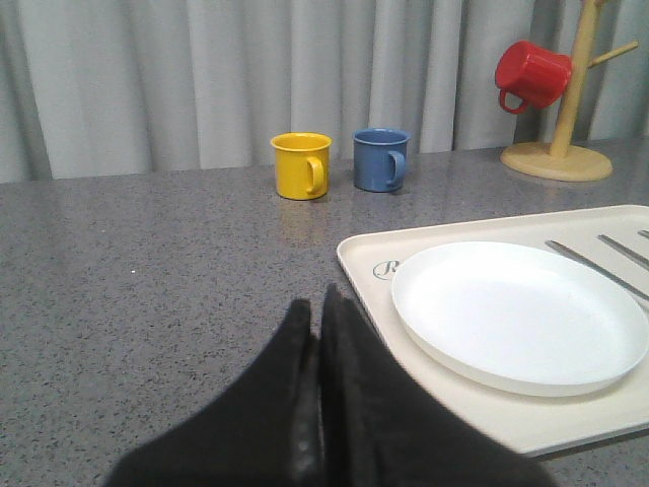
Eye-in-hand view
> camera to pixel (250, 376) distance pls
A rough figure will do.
8 cm
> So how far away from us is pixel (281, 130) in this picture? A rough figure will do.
76 cm
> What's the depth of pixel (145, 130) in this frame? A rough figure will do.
71 cm
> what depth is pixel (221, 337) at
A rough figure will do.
38 cm
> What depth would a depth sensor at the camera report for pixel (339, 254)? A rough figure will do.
47 cm
